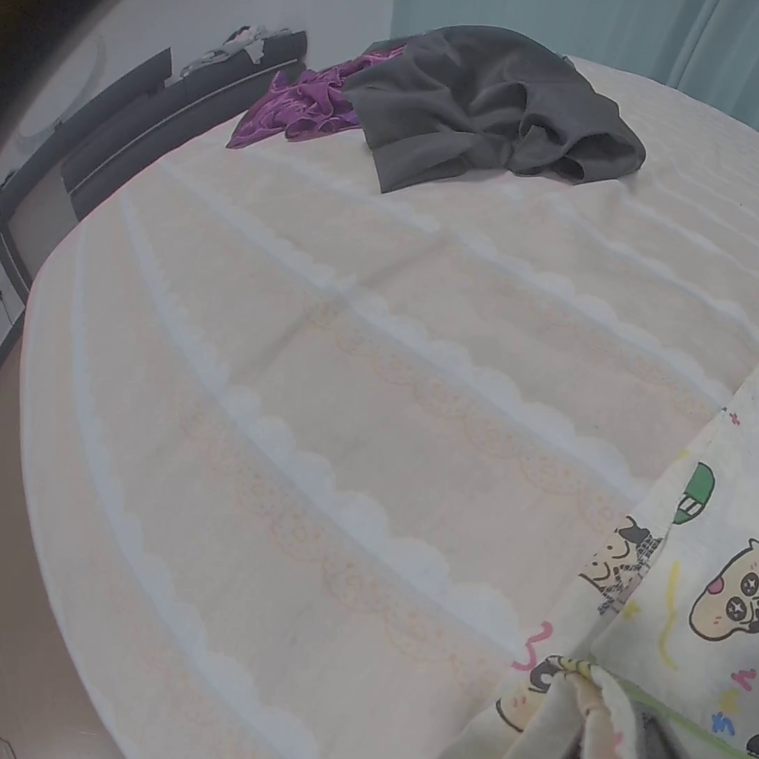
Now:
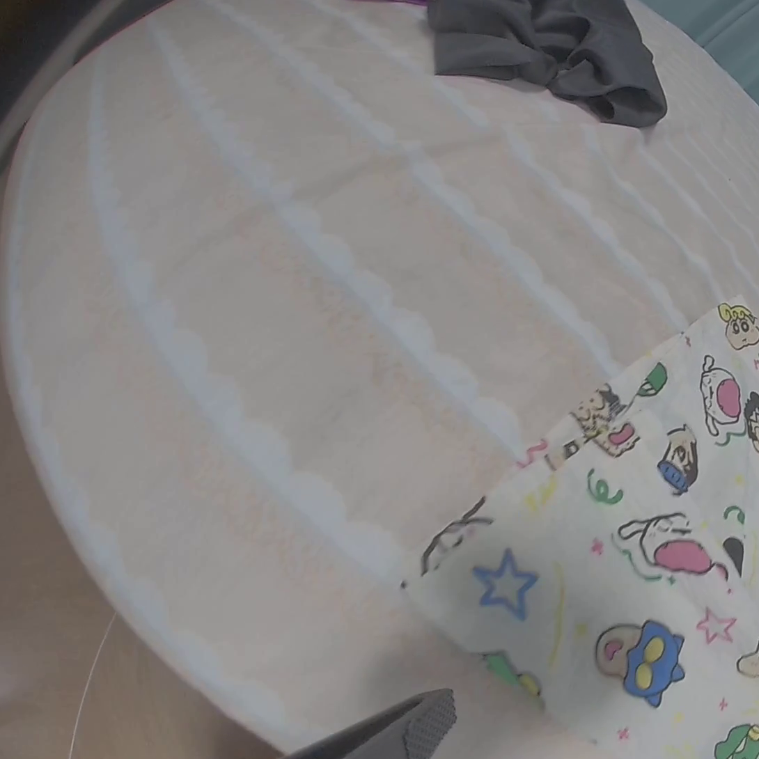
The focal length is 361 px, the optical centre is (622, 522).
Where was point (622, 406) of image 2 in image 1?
[656, 541]
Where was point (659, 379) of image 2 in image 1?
[703, 486]
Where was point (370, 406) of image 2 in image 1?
[326, 624]
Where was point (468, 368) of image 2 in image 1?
[435, 549]
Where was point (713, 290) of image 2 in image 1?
[754, 338]
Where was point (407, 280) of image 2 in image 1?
[352, 450]
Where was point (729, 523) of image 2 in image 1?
out of view
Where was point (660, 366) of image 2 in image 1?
[702, 467]
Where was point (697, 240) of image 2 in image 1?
[720, 283]
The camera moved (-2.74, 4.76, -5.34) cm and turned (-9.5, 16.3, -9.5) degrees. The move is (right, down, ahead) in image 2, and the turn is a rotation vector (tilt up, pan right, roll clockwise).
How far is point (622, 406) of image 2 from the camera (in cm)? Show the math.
Same point in image 1: (656, 541)
Lens distortion: small
Corrected for the turn = (656, 541) rotated by (9.5, -16.3, 9.5) degrees = (554, 477)
Shift in y = 477 − 406 = 71 px
Pixels from centre = 477 − 522 = -45 px
Depth = (focal length × move down − pixels from centre × move ahead) ÷ shift = (361 × 4.76 − (-45) × (-5.34)) ÷ 71 = (1718.36 − 240.3) ÷ 71 = 1478.06 ÷ 71 = 20.8 cm
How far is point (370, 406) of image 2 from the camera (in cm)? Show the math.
Same point in image 1: (326, 624)
Lens distortion: too large to triangulate
Depth ≈ 12.3 cm
